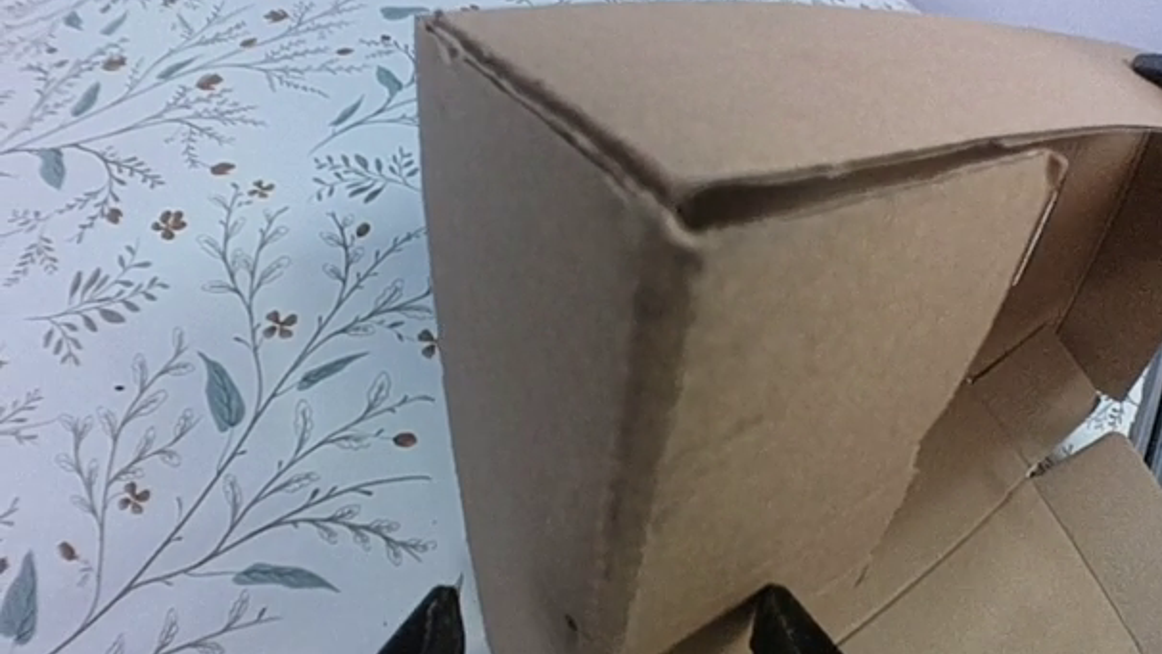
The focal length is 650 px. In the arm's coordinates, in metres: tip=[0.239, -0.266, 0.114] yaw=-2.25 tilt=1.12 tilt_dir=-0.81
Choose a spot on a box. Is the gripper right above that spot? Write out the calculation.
Box: at (794, 273)
Going straight down, the gripper lands at: (610, 622)
Offset right in the image ~ 0.000 m
Offset up in the image ~ 0.018 m
Image right, in the arm's axes = (cos(yaw), sin(yaw)) = (cos(-2.25), sin(-2.25)) = (-0.628, -0.778)
Image up, in the arm's axes = (-sin(yaw), cos(yaw)) = (0.778, -0.628)
Move = offset right * image right + offset up * image up = 0.000 * (-0.628, -0.778) + 0.018 * (0.778, -0.628) = (0.014, -0.011) m
Goal = tip + move = (0.239, -0.266) + (0.014, -0.011) = (0.253, -0.277) m
Length of the move = sqrt(0.014**2 + (-0.011)**2) = 0.018 m
Lined up (within 0.02 m)? 0.018 < 0.02, so yes
